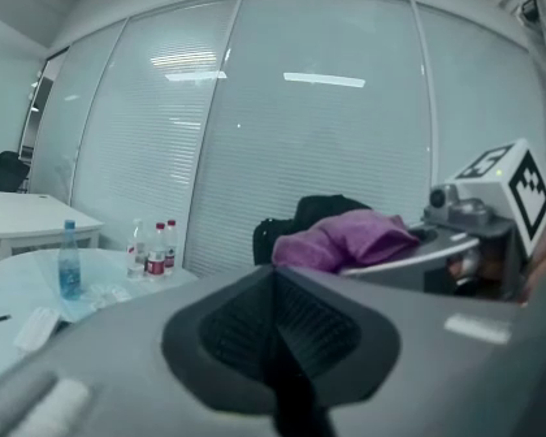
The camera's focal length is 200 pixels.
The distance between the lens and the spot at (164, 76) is 90.1 centimetres.
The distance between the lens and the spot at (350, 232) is 13.5 centimetres.
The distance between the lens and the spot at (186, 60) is 86.7 centimetres.
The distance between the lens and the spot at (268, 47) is 79.3 centimetres.
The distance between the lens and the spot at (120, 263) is 73.9 centimetres.
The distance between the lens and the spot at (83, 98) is 103.1 centimetres.
